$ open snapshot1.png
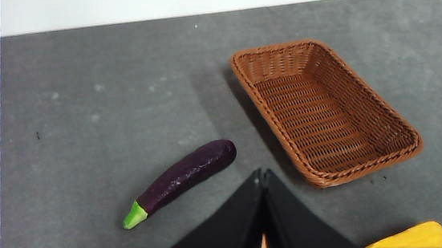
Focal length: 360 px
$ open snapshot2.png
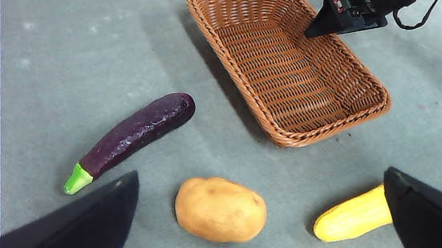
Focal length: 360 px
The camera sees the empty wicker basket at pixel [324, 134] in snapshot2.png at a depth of 42.9 centimetres.
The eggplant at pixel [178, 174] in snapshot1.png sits 45.5 centimetres from the camera.
